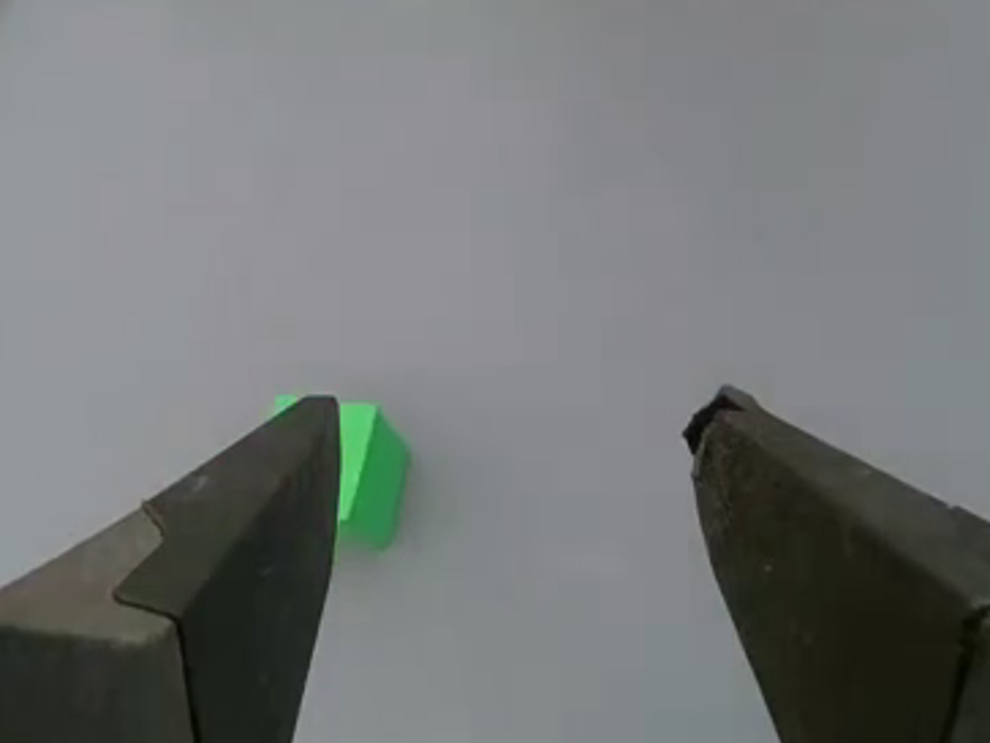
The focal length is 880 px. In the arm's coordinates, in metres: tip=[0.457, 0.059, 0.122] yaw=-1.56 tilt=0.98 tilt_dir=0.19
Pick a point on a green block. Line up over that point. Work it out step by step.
Green block: pixel (368, 469)
Going straight down, the gripper lands at: (608, 662)
Error right in the image ≈ -0.053 m
Error up in the image ≈ 0.044 m
Image right, in the arm's axes = (cos(yaw), sin(yaw)) = (cos(-1.56), sin(-1.56)) = (0.011, -1.000)
Image up, in the arm's axes = (-sin(yaw), cos(yaw)) = (1.000, 0.011)
Move = error right × image right + error up × image up = -0.053 × (0.011, -1.000) + 0.044 × (1.000, 0.011) = (0.043, 0.053) m
Goal = tip + move = (0.457, 0.059) + (0.043, 0.053) = (0.500, 0.112) m
Length of the move = √(0.043² + 0.053²) = 0.068 m
Lined up already (within 0.02 m)? 0.068 ≥ 0.02, so no
